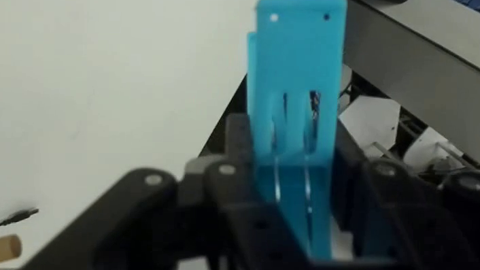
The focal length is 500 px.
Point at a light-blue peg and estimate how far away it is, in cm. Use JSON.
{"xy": [300, 73], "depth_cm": 13.8}
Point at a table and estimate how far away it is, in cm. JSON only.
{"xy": [90, 7], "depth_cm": 50.7}
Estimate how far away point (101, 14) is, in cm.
51.6
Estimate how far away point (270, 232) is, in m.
0.095
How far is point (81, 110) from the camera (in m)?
0.567
